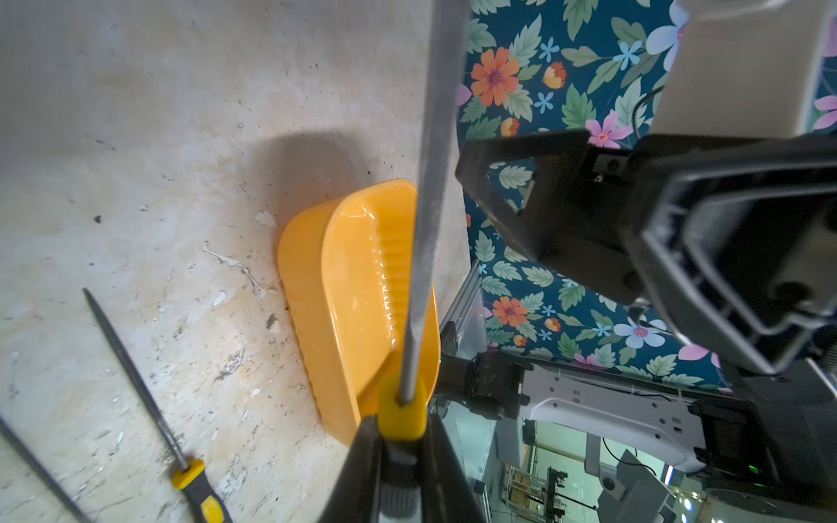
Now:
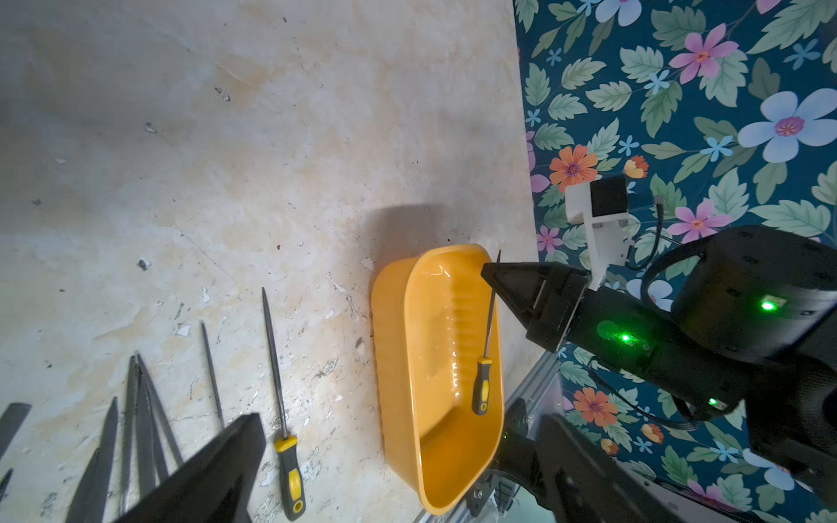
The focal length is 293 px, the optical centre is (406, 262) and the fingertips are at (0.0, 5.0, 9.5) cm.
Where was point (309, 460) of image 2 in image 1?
[229, 473]
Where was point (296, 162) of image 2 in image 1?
[93, 63]
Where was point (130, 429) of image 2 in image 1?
out of view
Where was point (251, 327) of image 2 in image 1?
[81, 353]
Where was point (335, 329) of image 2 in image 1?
[232, 315]
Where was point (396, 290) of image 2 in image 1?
[310, 245]
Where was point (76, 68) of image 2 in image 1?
out of view
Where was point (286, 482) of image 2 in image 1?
[200, 513]
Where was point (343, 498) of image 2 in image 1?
[282, 487]
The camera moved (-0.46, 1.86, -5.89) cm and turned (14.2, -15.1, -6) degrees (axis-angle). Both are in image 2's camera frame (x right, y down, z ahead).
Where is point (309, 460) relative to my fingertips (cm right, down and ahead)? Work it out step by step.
Same point in image 1: (229, 473)
Lens distortion: small
With the camera's turn undone = (229, 473) rotated by (-14.2, 15.1, 6) degrees = (270, 547)
Shift in y = 547 - 460 = 87 px
Pixels from centre = 547 - 262 = 285 px
Depth = (focal length · move down - pixels from centre · move ahead) / shift = (293 · 1.86 - 285 · (-5.89)) / 87 = (544.98 - (-1678.65)) / 87 = 2223.63 / 87 = 25.6 cm
Right of the camera ≈ -8.4 cm
Down from the camera ≈ 16.3 cm
From the fingertips = (right, down, depth) - fingertips = (-8.4, 16.3, 25.6) - (0.0, 5.0, 9.5) = (-8.4, 11.3, 16.1) cm
If I closed now, would that point be between the fingertips? no
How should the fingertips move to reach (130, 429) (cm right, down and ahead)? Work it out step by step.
Same point in image 1: out of view, so can't triangulate
Estimated depth ≈ 17.8 cm
Right of the camera ≈ -16.9 cm
Down from the camera ≈ 9.5 cm
From the fingertips = (right, down, depth) - fingertips = (-16.9, 9.5, 17.8) - (0.0, 5.0, 9.5) = (-16.9, 4.5, 8.3) cm
If I closed now, would that point be between the fingertips? no
